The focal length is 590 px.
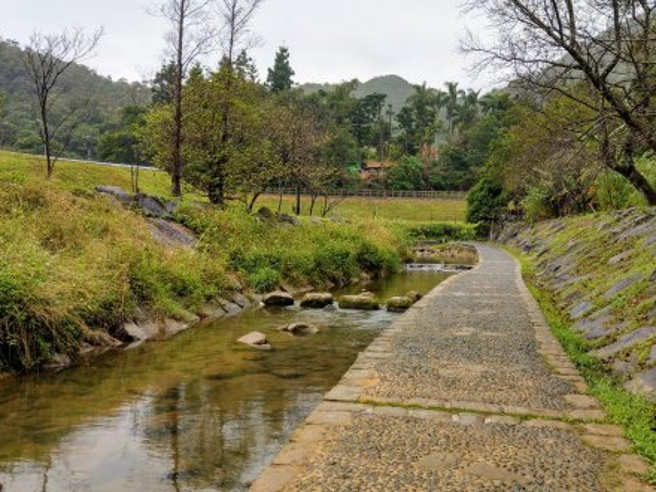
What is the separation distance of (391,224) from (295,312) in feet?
64.4

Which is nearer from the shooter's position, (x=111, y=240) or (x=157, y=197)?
(x=111, y=240)

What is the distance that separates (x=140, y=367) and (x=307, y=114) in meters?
30.5

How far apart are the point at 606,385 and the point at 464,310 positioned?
4.66 meters

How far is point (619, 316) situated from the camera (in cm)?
724

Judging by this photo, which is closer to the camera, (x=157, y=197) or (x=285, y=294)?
(x=285, y=294)

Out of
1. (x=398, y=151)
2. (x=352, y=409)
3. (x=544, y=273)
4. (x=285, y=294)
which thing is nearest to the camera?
(x=352, y=409)

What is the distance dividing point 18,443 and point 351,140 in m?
58.2

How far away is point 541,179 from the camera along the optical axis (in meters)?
32.7

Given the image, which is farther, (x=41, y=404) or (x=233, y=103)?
(x=233, y=103)

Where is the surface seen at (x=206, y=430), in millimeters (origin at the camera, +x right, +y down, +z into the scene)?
(-1070, 1621, 5159)

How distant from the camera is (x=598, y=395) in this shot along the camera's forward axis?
16.7ft

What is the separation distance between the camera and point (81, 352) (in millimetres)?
7794

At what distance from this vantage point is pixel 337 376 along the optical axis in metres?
7.14

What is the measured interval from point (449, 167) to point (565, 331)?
58.2 meters

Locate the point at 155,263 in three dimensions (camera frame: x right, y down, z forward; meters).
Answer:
(-3.14, 0.31, 10.74)

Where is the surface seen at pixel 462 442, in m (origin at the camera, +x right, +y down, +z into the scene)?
(0.92, 1.34, 4.01)

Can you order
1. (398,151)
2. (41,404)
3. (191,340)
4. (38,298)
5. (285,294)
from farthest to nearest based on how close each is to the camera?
(398,151), (285,294), (191,340), (38,298), (41,404)

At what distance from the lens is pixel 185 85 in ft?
70.2

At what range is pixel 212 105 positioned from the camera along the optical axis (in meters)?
20.4

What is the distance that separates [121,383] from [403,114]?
70.4 m

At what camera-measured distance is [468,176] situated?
63018 mm

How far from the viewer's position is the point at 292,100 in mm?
51364
